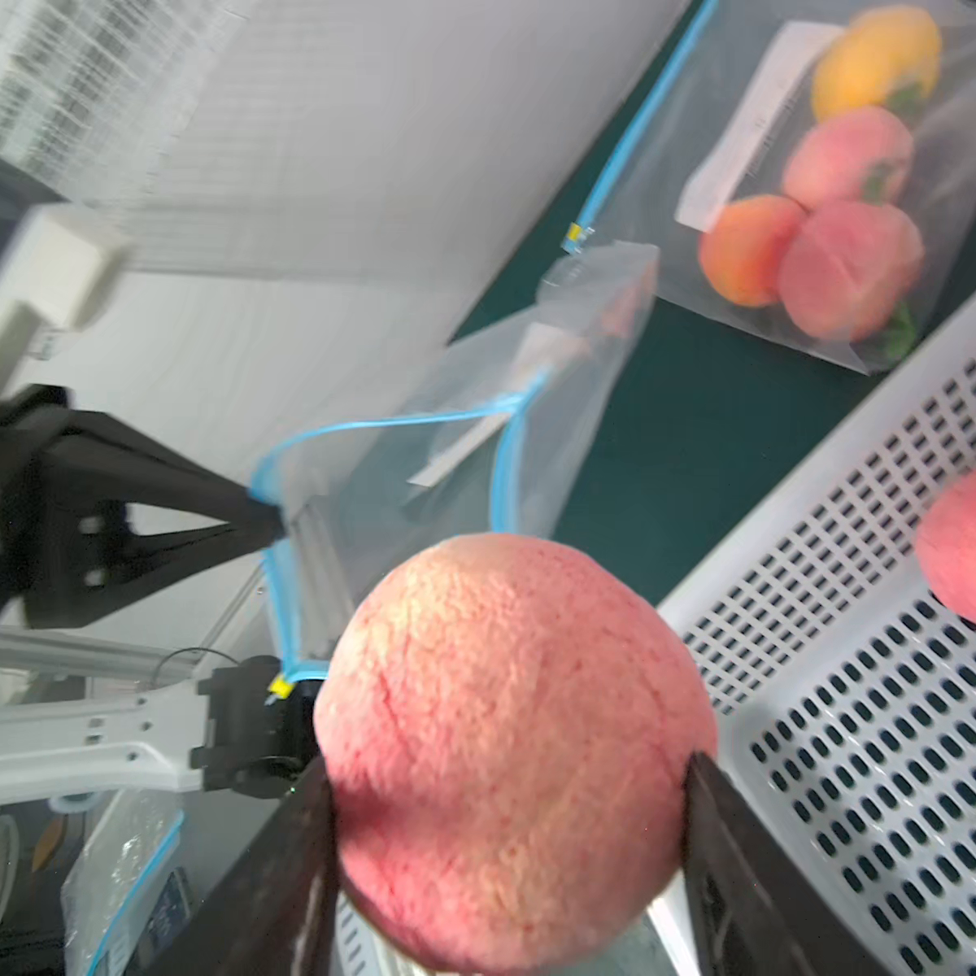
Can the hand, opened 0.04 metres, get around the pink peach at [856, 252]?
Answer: No
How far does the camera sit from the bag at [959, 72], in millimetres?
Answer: 320 millimetres.
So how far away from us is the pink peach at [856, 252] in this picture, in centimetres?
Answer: 31.1 centimetres, roughly.
